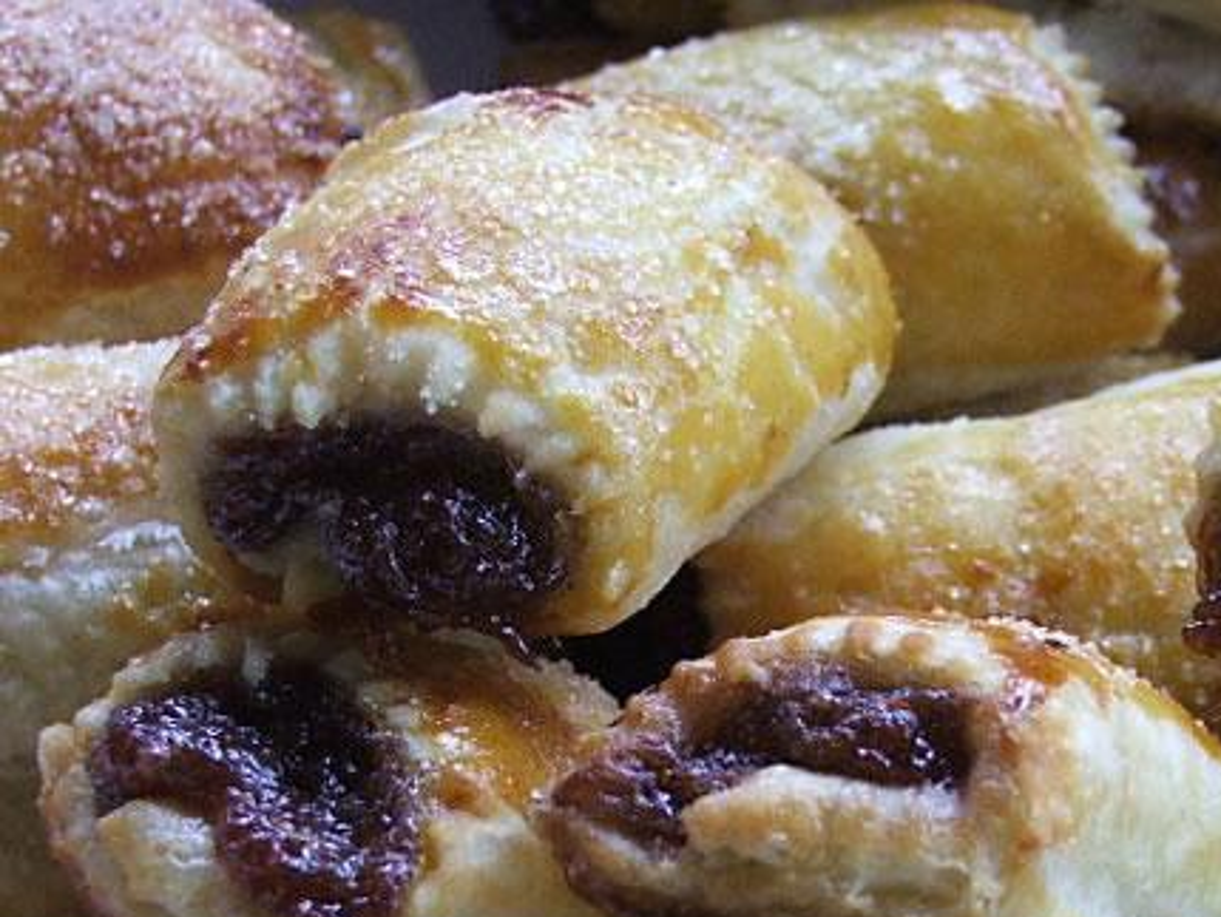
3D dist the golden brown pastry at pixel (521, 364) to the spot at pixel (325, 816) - 3.9 cm.
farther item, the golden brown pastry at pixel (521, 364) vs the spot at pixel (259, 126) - The spot at pixel (259, 126).
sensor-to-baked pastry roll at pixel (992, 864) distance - 23.5 cm.
